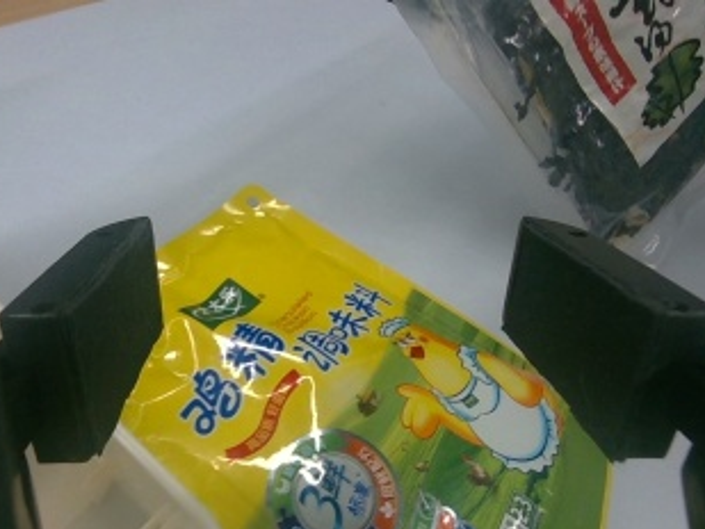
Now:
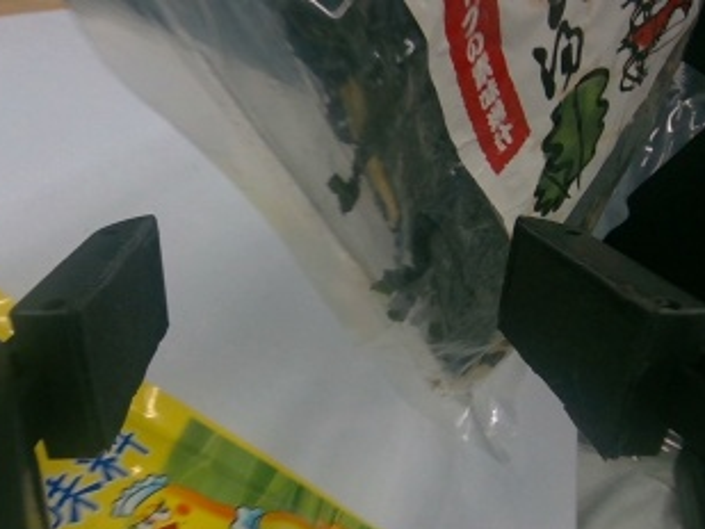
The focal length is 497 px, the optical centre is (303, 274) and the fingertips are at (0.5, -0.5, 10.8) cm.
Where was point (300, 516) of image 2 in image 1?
[501, 358]
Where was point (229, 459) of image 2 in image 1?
[444, 318]
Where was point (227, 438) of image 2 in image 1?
[440, 305]
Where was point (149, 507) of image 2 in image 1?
[401, 334]
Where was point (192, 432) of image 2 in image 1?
[415, 297]
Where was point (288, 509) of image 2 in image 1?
[492, 353]
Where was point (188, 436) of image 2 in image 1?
[412, 300]
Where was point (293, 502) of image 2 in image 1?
[494, 350]
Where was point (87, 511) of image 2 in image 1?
[363, 331]
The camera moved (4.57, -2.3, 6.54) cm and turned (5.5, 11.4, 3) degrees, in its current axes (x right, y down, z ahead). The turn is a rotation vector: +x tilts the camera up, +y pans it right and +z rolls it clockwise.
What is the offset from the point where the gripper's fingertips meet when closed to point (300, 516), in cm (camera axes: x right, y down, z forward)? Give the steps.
In image 1: (501, 358)
Lens distortion: small
Corrected for the turn = (501, 358) rotated by (-5.5, -11.4, -3) degrees = (401, 394)
Disparity in y = 394 - 516 = -122 px
Pixels from centre = 394 - 274 = 120 px
Depth = (focal length * move down - pixels from centre * move ahead) / disparity = (497 * (-2.3) - 120 * 6.54) / (-122) = (-1143.1 - 784.8) / (-122) = -1927.9 / (-122) = 15.8 cm
Right of the camera = (x - centre x) * depth / focal length = (300 - 303) * 15.8 / 497 = -0.1 cm
Down from the camera = (y - centre y) * depth / focal length = (516 - 274) * 15.8 / 497 = 7.7 cm
Offset = (right, down, depth) - fingertips = (-0.1, 7.7, 15.8) - (0.5, -0.5, 10.8) = (-0.6, 8.2, 5.0) cm
Is that point where the fingertips would close? no
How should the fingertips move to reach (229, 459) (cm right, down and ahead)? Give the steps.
In image 1: (444, 318)
Lens distortion: small
Corrected for the turn = (444, 318) rotated by (-5.5, -11.4, -3) degrees = (346, 360)
Disparity in x = 346 - 229 = 117 px
Pixels from centre = 346 - 303 = 43 px
Depth = (focal length * move right - pixels from centre * move ahead) / disparity = (497 * 4.57 - 43 * 6.54) / 117 = (2271.29 - 281.22) / 117 = 1990.07 / 117 = 17.0 cm
Right of the camera = (x - centre x) * depth / focal length = (229 - 303) * 17.0 / 497 = -2.5 cm
Down from the camera = (y - centre y) * depth / focal length = (459 - 274) * 17.0 / 497 = 6.3 cm
Offset = (right, down, depth) - fingertips = (-2.5, 6.3, 17.0) - (0.5, -0.5, 10.8) = (-3.0, 6.8, 6.2) cm
Is that point where the fingertips would close? no
